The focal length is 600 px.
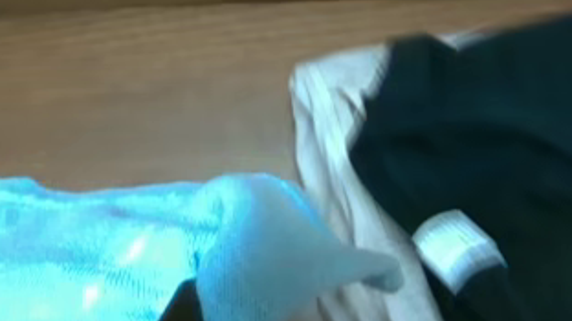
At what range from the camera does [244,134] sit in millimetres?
437

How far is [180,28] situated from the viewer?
45.9 cm

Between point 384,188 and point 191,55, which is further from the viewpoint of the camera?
point 191,55

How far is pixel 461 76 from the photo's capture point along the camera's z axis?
0.292 metres

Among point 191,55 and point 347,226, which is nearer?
point 347,226

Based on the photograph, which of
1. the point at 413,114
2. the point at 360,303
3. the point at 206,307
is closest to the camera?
the point at 206,307

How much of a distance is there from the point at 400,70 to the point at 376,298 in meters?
0.126

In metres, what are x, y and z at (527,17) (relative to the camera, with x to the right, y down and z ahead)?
(0.177, -0.107, 0.453)

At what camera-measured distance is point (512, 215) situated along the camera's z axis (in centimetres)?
30.6

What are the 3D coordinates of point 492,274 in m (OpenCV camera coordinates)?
(0.093, 0.051, 0.292)

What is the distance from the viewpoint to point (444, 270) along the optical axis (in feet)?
0.979

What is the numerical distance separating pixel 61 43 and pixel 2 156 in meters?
0.102

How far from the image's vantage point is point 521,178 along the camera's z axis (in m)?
0.308

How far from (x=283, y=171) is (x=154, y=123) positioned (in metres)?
0.103

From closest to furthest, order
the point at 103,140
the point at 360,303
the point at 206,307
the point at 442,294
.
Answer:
the point at 206,307, the point at 442,294, the point at 360,303, the point at 103,140

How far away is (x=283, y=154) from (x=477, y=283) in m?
0.178

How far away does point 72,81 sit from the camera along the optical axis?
1.480 ft

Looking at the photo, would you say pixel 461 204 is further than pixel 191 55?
No

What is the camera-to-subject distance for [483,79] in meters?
0.295

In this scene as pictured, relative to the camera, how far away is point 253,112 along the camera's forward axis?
44.1 cm

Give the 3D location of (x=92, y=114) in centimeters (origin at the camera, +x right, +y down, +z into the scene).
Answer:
(-14.9, -3.5, 44.4)

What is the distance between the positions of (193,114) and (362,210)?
16.5 centimetres

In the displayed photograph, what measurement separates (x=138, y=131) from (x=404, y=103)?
0.746ft
